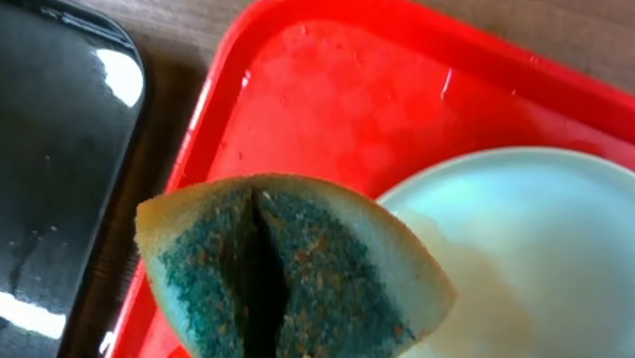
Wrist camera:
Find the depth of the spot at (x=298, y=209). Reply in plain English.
7.4 centimeters.
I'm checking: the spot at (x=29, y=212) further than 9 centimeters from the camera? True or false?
True
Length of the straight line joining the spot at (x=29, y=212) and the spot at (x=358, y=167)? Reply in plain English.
It's about 15.4 centimeters.
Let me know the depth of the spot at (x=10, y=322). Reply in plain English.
It's roughly 22.0 centimeters from the lens.
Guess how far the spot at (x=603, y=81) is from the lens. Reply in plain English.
Around 21.5 centimeters.
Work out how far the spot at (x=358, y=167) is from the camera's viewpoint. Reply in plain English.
About 21.5 centimeters from the camera.
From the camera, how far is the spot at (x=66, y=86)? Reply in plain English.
About 20.1 centimeters from the camera.
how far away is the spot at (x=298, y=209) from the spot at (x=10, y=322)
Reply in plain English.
The distance is about 21.7 centimeters.
